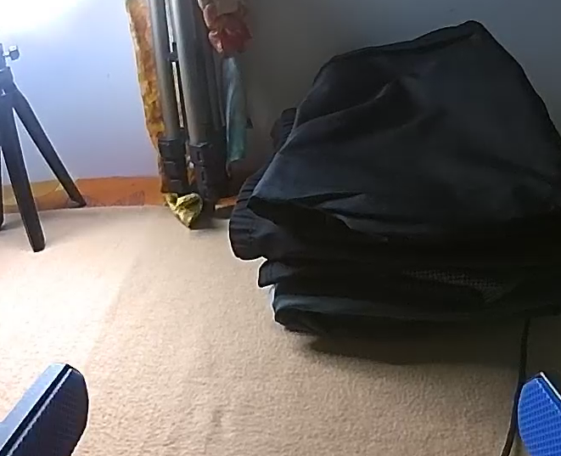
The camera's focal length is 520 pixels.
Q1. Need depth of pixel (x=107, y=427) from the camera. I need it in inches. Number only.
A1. 12.2

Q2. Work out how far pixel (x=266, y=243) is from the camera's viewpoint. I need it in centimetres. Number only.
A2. 35.0

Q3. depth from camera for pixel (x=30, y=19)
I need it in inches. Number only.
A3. 19.6

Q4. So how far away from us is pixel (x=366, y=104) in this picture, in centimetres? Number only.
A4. 40.8

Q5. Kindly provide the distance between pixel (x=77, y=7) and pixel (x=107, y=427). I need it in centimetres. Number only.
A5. 42.0

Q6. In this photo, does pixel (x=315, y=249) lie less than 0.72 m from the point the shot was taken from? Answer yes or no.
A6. Yes.

